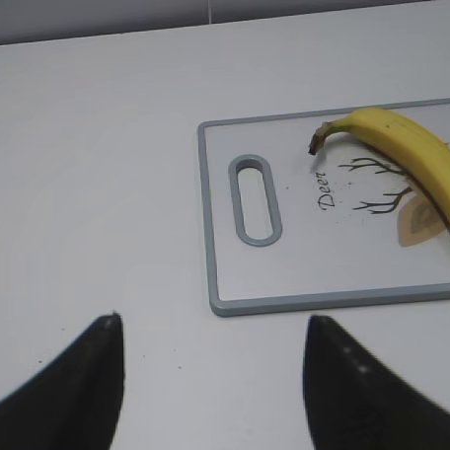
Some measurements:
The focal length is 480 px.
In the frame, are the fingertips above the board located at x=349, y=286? no
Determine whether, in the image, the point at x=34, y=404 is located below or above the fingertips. below
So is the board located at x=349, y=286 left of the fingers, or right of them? right
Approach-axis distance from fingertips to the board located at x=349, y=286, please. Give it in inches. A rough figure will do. 9
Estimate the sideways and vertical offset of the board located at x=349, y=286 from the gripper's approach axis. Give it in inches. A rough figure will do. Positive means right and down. (4, 4)
